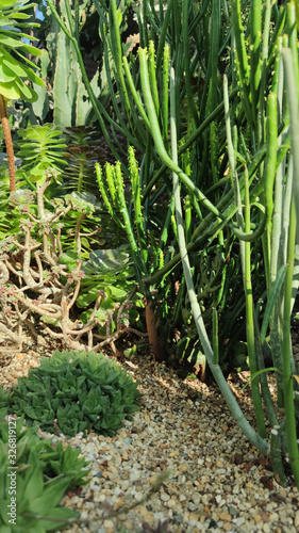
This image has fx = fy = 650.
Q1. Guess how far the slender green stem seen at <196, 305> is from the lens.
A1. 1119 mm or so.

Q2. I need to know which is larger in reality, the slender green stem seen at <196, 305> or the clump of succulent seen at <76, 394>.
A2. my pick is the slender green stem

